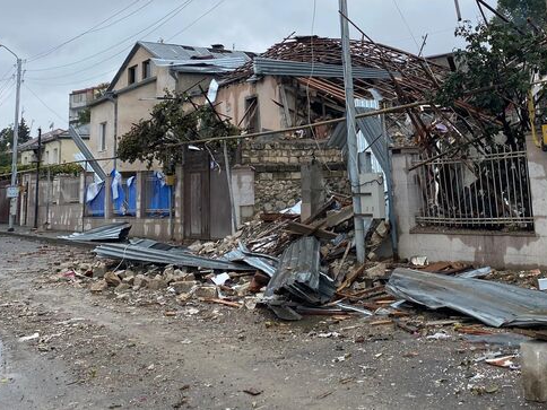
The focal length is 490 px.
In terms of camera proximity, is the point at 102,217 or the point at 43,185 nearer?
the point at 102,217

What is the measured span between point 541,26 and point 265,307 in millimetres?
8324

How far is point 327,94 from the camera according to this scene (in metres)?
18.1

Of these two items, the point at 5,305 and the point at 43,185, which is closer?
the point at 5,305

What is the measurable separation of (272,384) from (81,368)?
2.18 m

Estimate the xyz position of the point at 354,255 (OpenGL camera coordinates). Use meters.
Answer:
(1.61, -1.02, -9.76)

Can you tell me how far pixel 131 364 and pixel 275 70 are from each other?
14.3m

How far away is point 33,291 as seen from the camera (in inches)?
387

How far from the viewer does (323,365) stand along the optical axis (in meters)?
5.08

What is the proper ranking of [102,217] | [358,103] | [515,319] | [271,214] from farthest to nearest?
1. [102,217]
2. [358,103]
3. [271,214]
4. [515,319]

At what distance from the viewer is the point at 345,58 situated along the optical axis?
984 centimetres

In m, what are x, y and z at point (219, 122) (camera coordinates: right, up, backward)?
(-1.70, 2.61, -15.30)

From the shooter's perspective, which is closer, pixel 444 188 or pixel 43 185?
pixel 444 188

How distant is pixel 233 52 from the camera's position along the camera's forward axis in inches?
1247

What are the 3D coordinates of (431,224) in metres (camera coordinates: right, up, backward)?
(3.06, -0.37, -9.50)

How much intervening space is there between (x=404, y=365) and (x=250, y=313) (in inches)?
121

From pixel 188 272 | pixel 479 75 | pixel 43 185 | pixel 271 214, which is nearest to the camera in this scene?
pixel 479 75

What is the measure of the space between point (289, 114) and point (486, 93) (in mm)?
10647

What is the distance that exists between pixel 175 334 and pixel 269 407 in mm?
2822

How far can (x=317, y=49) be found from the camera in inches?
768

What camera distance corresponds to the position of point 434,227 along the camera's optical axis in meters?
9.39

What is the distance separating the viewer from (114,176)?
19.9 metres

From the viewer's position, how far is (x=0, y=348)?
6.05 m
